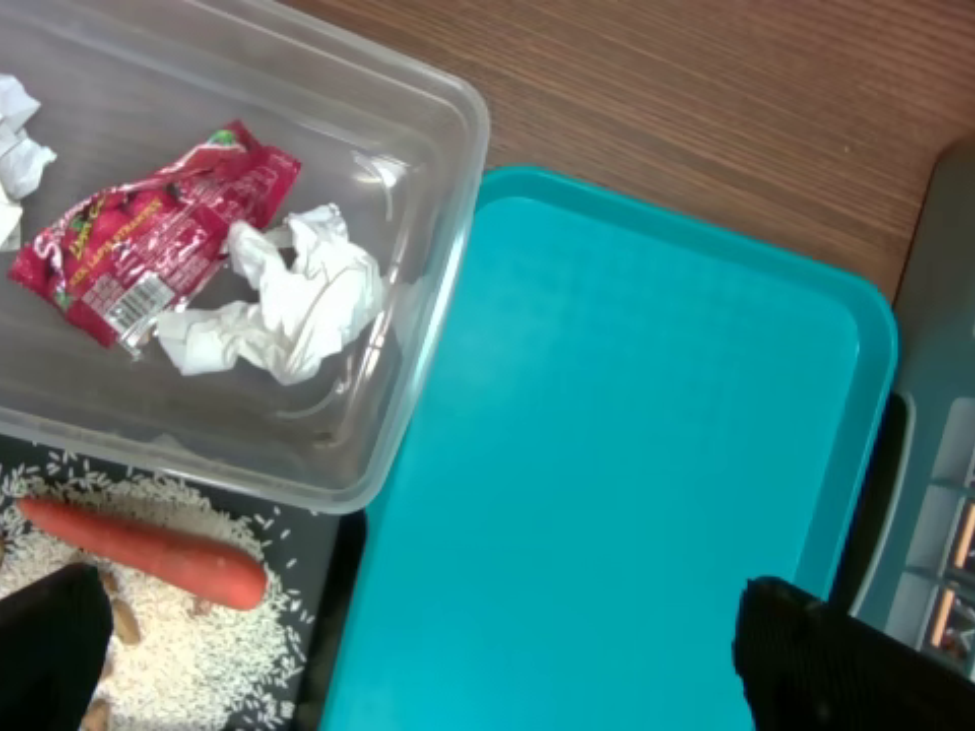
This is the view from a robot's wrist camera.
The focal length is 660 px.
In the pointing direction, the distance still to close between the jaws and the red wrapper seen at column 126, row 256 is 24.3 cm.
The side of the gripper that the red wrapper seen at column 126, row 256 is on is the left.
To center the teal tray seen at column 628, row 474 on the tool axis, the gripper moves 12.4 cm right and 16.3 cm down.
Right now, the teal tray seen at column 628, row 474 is 33.2 cm from the gripper tips.
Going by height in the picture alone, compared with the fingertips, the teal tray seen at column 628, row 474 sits higher.
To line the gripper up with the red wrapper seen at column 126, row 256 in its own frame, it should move 14.6 cm left and 2.1 cm down.
